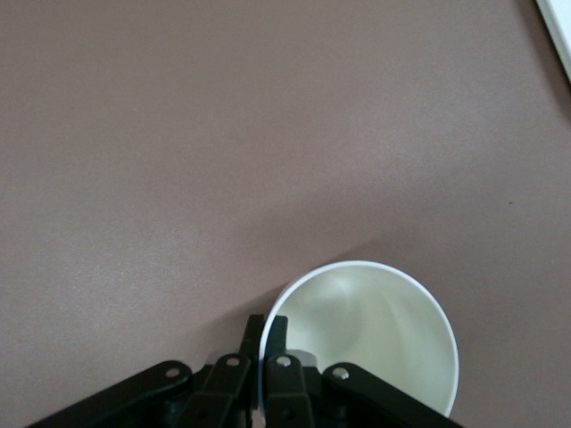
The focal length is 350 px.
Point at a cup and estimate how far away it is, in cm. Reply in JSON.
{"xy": [359, 312], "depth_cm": 20.4}
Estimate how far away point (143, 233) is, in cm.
21.4
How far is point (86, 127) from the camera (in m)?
0.22
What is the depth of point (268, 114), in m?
0.23
